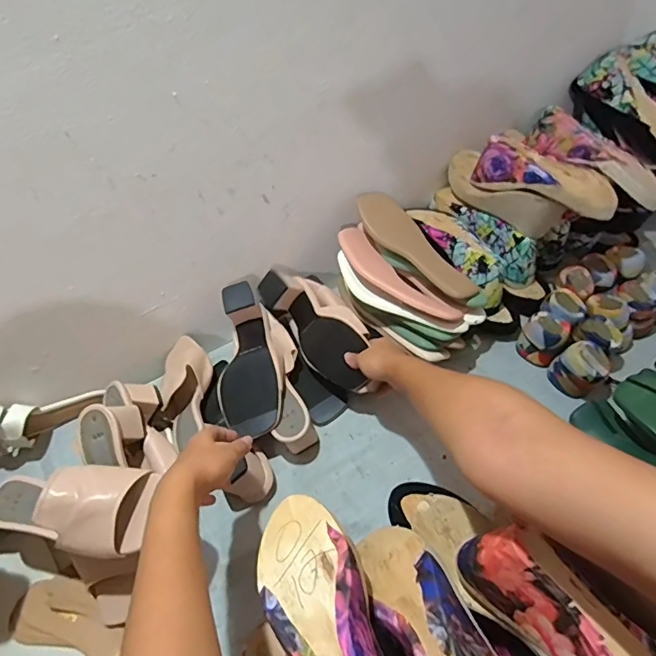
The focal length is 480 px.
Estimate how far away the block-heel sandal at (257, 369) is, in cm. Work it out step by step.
Endpoints: (247, 281), (242, 436)
Actual size ≈ 22.3 cm
Size in the image = √((247 - 242)² + (436 - 281)²) = 155 px
Distance from the camera = focal length · actual size / size in the image = 480 · 22.3 / 155 = 69.1 cm
